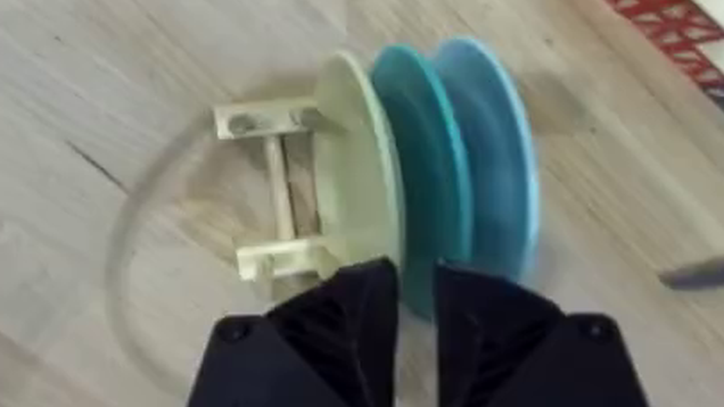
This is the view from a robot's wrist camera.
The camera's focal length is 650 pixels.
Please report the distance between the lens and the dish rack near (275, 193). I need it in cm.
31.8 cm
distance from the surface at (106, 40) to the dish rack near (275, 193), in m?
0.101 m
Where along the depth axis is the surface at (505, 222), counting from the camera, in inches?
9.1 in
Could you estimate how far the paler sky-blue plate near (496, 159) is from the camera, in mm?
232 mm
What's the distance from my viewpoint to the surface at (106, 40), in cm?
30.8 cm
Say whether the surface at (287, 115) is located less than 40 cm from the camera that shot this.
Yes
